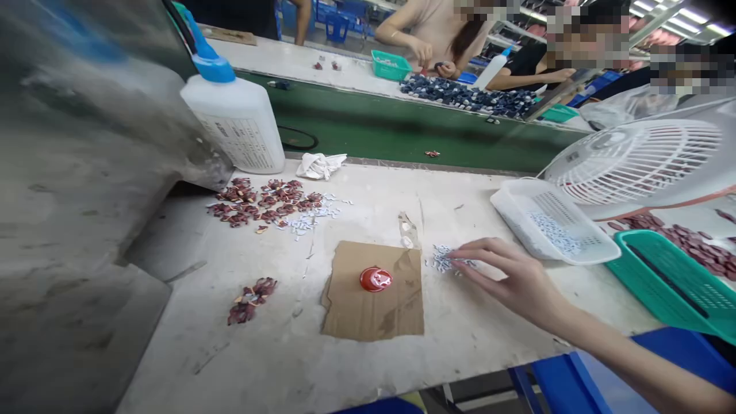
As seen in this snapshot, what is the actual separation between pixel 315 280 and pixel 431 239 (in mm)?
197

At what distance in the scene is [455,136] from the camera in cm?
68.3

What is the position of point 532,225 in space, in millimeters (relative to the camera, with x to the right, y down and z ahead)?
(291, 40, 306)

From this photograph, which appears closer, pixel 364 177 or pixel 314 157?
pixel 314 157

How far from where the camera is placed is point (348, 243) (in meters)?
0.26

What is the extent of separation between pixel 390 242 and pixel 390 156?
440 millimetres

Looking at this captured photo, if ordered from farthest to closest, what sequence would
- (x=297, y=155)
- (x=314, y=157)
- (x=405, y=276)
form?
(x=297, y=155), (x=314, y=157), (x=405, y=276)

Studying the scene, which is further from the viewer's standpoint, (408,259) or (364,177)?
(364,177)

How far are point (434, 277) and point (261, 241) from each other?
25.3cm

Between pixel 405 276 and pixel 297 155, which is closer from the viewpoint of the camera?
pixel 405 276

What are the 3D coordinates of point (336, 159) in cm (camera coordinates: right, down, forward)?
(-5.1, -11.9, 33.3)

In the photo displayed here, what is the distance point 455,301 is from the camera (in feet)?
0.81

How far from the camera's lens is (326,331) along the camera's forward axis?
19.7 centimetres

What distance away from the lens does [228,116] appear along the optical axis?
181 millimetres

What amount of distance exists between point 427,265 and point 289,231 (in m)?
0.21

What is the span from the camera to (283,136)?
359mm

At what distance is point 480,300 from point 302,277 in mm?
254

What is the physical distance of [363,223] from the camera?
290 millimetres

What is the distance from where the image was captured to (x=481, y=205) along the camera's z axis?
0.37 m

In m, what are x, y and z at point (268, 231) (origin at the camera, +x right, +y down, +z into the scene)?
(-0.132, 0.042, 0.248)

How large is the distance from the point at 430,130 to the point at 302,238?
651 mm

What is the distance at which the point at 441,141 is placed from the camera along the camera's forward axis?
25.81 inches

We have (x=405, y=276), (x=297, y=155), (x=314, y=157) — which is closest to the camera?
(x=405, y=276)
